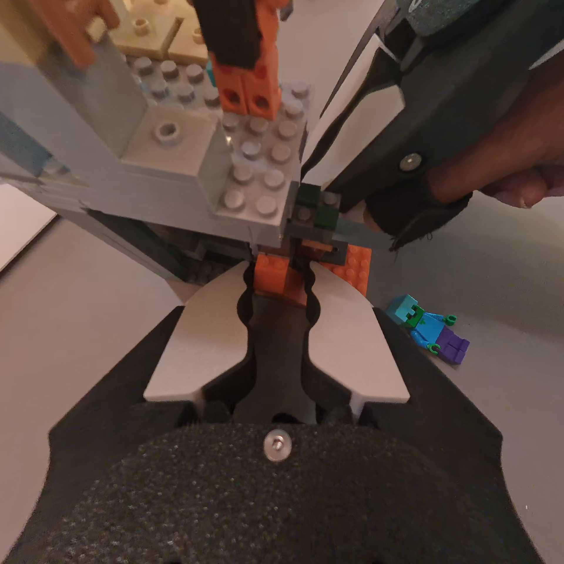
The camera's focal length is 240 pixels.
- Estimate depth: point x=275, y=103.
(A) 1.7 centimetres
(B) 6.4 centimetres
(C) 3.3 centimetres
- B
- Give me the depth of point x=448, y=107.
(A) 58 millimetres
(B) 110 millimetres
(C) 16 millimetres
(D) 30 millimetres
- A
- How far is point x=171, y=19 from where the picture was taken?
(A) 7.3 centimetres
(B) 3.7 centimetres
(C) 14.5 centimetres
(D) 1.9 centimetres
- A
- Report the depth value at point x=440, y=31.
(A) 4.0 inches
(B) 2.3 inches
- B
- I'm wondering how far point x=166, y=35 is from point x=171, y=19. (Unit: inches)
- 0.3 inches
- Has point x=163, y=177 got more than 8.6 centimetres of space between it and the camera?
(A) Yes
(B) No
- B
